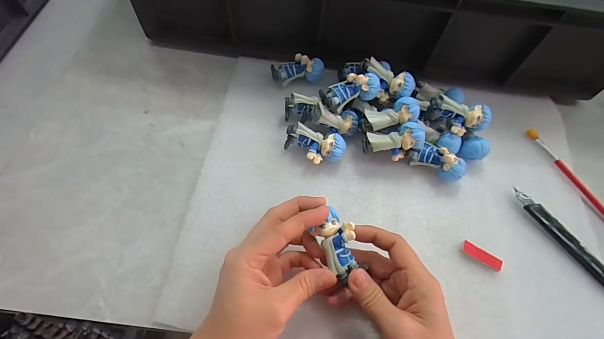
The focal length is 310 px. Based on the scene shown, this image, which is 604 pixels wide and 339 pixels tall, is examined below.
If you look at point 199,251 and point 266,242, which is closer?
point 266,242

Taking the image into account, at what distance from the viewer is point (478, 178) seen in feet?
1.127

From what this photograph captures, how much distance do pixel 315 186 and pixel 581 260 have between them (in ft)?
0.860

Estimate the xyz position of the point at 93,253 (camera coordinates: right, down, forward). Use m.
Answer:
(-0.188, 0.076, 0.282)

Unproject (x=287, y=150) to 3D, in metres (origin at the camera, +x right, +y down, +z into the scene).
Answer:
(-0.016, -0.021, 0.344)

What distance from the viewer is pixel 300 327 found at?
0.255 meters

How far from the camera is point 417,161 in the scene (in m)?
0.335

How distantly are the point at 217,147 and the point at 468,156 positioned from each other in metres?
0.269

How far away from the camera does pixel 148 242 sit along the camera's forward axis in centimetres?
29.0

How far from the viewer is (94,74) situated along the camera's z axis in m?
0.383

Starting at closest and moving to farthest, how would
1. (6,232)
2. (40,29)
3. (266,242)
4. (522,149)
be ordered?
(266,242) → (6,232) → (522,149) → (40,29)

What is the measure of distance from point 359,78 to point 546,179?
0.234 meters

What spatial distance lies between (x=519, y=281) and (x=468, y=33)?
0.295 m

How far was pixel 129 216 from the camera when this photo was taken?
0.300m

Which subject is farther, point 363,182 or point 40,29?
point 40,29

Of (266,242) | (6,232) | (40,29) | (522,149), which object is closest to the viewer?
(266,242)

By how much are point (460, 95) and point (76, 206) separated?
42.6 centimetres

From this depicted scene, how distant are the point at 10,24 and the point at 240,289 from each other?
460mm

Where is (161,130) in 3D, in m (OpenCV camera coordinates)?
(-0.157, -0.044, 0.349)

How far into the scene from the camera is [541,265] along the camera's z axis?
0.295 meters

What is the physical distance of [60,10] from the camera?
1.417 ft

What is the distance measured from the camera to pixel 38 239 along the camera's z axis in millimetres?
284

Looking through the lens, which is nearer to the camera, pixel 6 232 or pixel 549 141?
pixel 6 232
